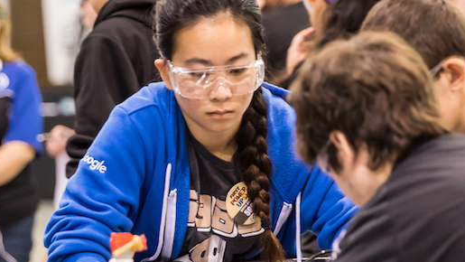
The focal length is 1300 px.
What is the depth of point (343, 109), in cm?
175.5
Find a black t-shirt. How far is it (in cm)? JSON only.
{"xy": [208, 229], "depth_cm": 223.5}
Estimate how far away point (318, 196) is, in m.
2.320
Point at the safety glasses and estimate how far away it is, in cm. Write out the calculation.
Pixel: (216, 79)
Edges: (171, 82), (263, 77)
Apparent size = √((263 - 171)² + (82 - 77)²) = 92 px
True size ≈ 15.4 cm
Depth = focal length × true size / apparent size = 1300 × 15.4 / 92 = 217.6 cm
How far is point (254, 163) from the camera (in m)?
2.270
